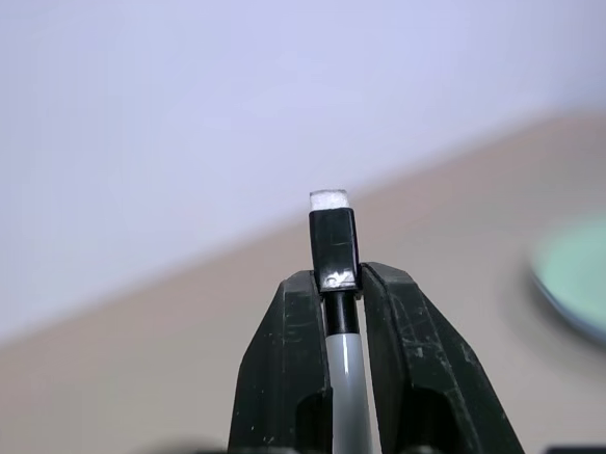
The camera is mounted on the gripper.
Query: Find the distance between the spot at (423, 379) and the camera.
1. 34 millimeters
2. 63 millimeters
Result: 2
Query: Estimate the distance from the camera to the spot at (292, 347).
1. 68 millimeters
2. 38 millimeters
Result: 1
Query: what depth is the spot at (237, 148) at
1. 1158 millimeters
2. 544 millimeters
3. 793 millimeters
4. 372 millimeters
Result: 2
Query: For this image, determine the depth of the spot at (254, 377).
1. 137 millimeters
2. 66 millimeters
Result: 2
